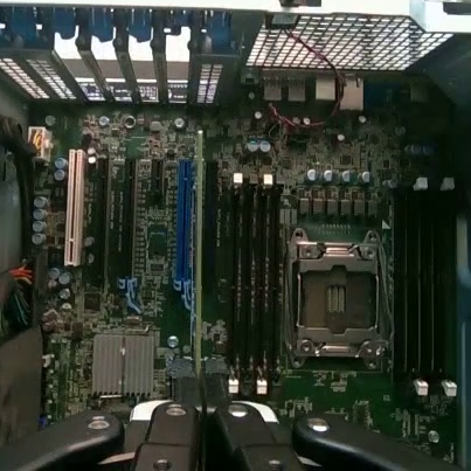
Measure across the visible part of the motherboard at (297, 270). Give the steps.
Actual size ≈ 30.7 cm
Endpoints: (46, 273), (454, 269)
Size in pixels = √((454 − 46)² + (273 − 269)²) = 408 px
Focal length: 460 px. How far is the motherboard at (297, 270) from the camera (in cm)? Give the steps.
Distance from the camera = focal length × actual size / size in pixels = 460 × 30.7 / 408 = 34.6 cm
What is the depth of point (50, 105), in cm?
35.9
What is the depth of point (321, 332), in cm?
33.9
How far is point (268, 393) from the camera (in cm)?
33.9
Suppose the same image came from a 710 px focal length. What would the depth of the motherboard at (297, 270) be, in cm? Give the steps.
Distance from the camera = focal length × actual size / size in pixels = 710 × 30.7 / 408 = 53.4 cm
